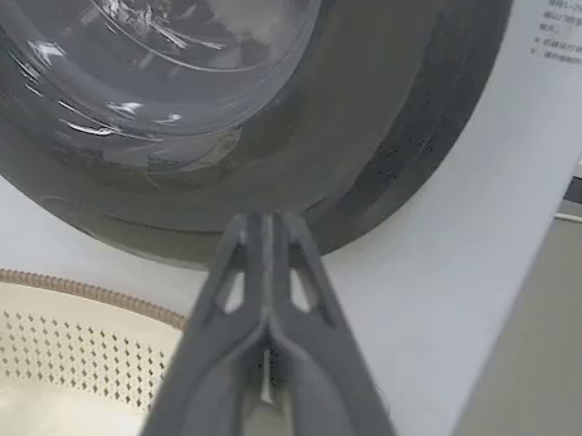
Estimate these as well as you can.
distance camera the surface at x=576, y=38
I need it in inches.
12.3

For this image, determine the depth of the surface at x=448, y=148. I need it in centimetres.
32.1

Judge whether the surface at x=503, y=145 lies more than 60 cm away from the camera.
no

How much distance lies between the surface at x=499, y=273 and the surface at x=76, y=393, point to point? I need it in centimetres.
44.9

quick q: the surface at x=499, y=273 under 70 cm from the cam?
yes

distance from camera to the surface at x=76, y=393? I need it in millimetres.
638

